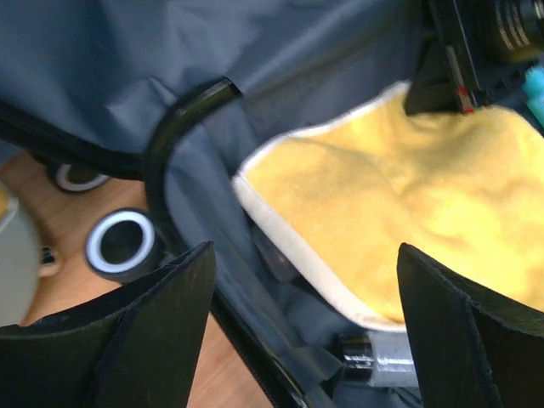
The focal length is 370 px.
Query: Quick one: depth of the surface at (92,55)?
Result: approx. 9.8 in
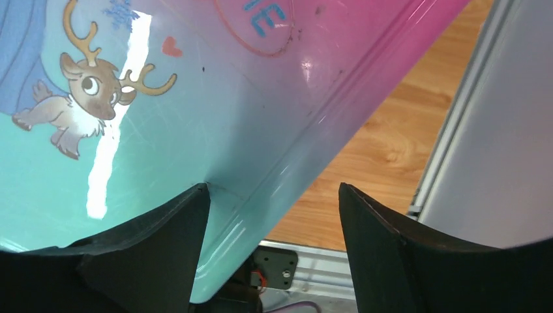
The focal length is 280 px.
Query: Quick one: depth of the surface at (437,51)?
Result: approx. 13.5 in
